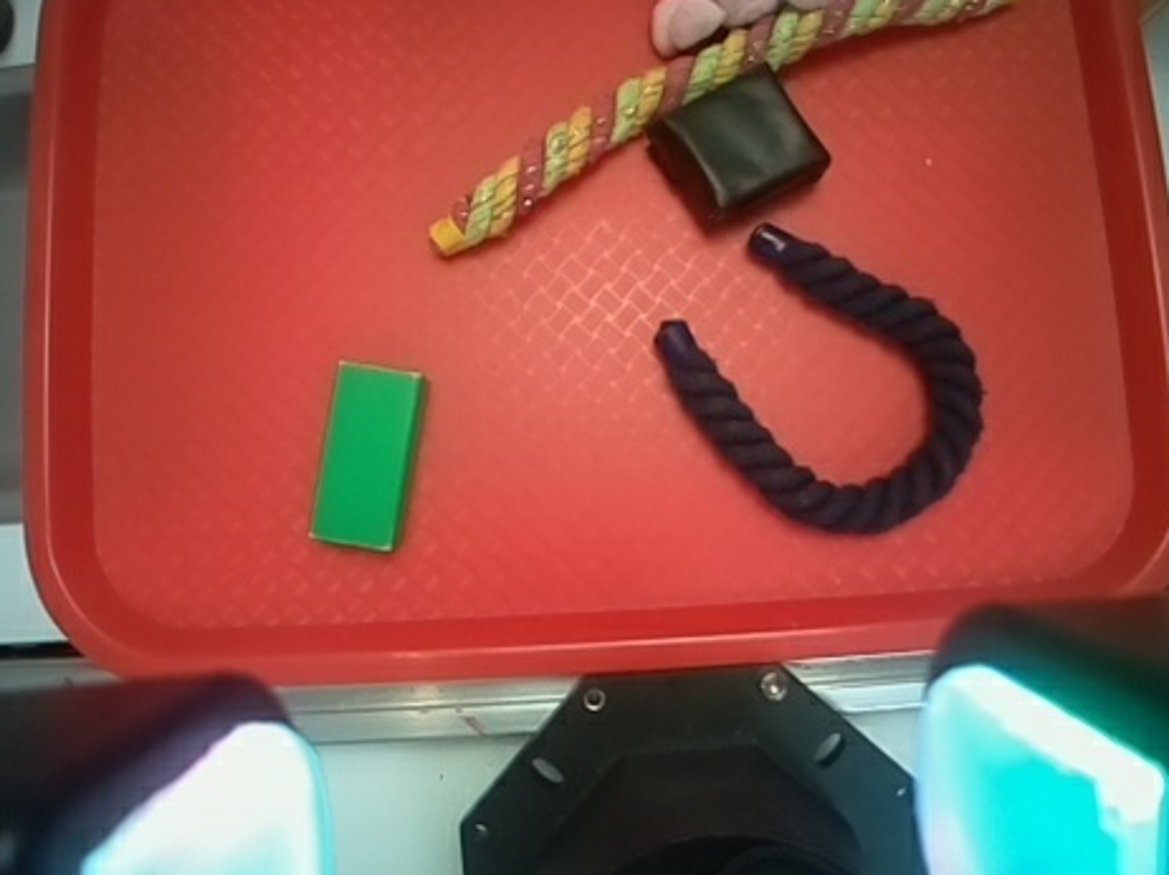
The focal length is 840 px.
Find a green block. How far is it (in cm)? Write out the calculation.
Position in the image: (378, 403)
Opposite edges: (354, 544), (383, 369)
Span in the image = √((383 − 354)² + (544 − 369)²) = 177 px
Physical span ≈ 5.9 cm
Distance = focal length × physical span ÷ span in the image = 840 × 5.9 ÷ 177 = 28.0 cm
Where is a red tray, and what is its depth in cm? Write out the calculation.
Position in the image: (254, 132)
Opposite edges: (31, 289), (1168, 222)
Span in the image = √((1168 − 31)² + (289 − 222)²) = 1139 px
Physical span ≈ 40.8 cm
Distance = focal length × physical span ÷ span in the image = 840 × 40.8 ÷ 1139 = 30.1 cm
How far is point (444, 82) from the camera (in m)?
0.30
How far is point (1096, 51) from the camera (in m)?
0.31
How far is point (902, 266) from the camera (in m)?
0.30
